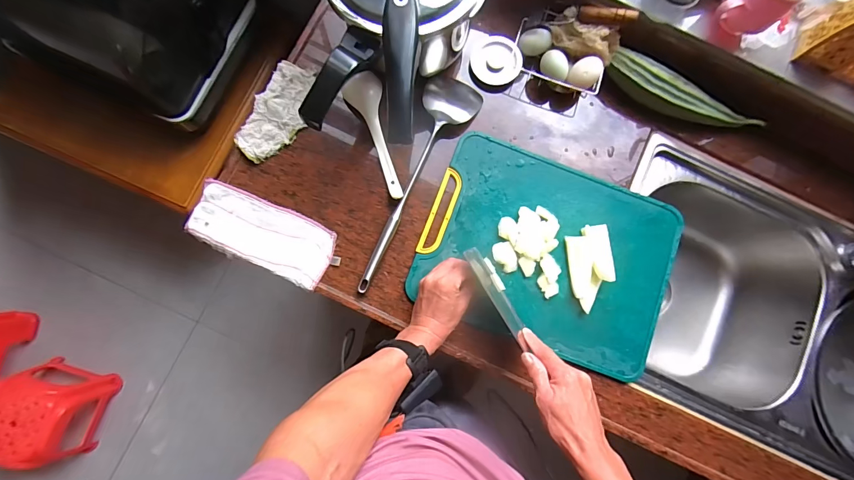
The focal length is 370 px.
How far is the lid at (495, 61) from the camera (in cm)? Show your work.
Opposite edges: (469, 61), (522, 61)
Physical span across the view ~ 9.1 cm
Span in the image = 522 - 469 = 53 px
Depth = focal length * physical span / span in the image = 370 * 9.1 / 53 = 63.5 cm
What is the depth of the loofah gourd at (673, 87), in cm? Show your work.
Opposite edges: (618, 46), (763, 125)
Physical span across the view ~ 27.4 cm
Span in the image = sqrt((763 - 618)**2 + (125 - 46)**2) = 165 px
Depth = focal length * physical span / span in the image = 370 * 27.4 / 165 = 61.4 cm
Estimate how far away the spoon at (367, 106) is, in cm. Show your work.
Opposite edges: (347, 80), (402, 196)
Physical span across the view ~ 20.5 cm
Span in the image = sqrt((402 - 347)**2 + (196 - 80)**2) = 128 px
Depth = focal length * physical span / span in the image = 370 * 20.5 / 128 = 59.3 cm
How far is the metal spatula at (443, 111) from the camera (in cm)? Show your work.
Opposite edges: (480, 94), (357, 290)
Physical span across the view ~ 36.8 cm
Span in the image = sqrt((480 - 357)**2 + (290 - 94)**2) = 231 px
Depth = focal length * physical span / span in the image = 370 * 36.8 / 231 = 58.9 cm
